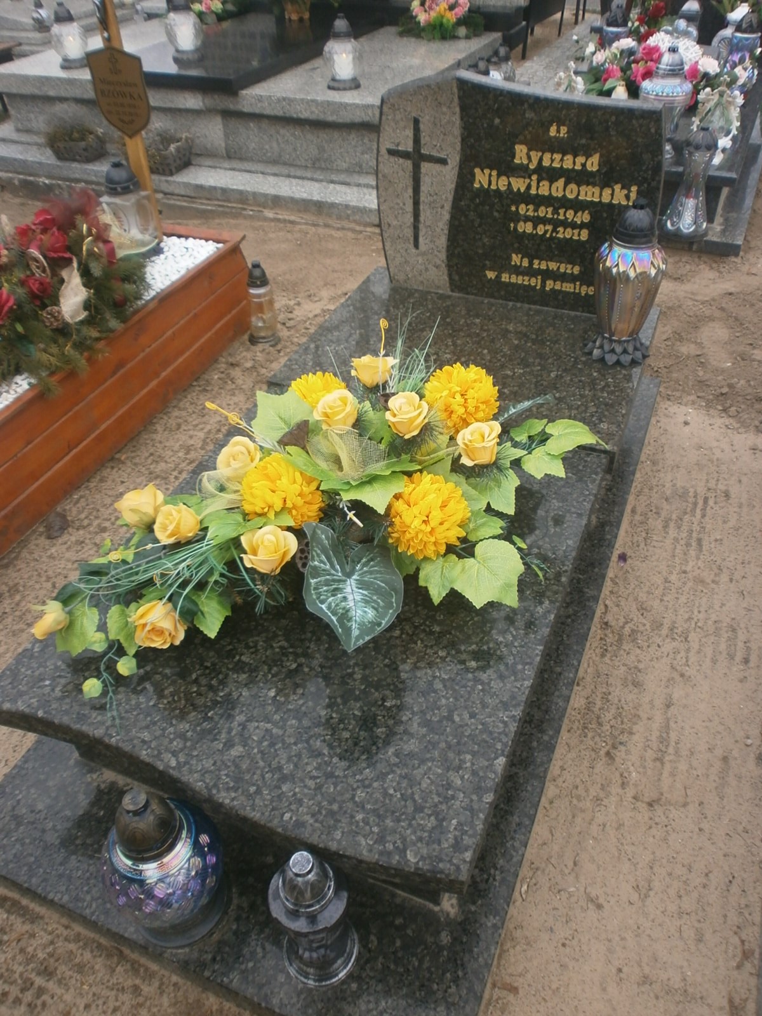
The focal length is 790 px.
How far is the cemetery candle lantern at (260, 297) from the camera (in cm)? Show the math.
Endpoints: (258, 261), (262, 343)
Physical size ≈ 28.3 cm
Size in pixels = √((262 − 258)² + (343 − 261)²) = 82 px
Depth = focal length × physical size / size in pixels = 790 × 28.3 / 82 = 272.6 cm
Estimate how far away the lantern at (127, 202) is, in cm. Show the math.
Endpoints: (117, 159), (139, 254)
Physical size ≈ 33.0 cm
Size in pixels = √((139 − 117)² + (254 − 159)²) = 98 px
Depth = focal length × physical size / size in pixels = 790 × 33.0 / 98 = 266.0 cm
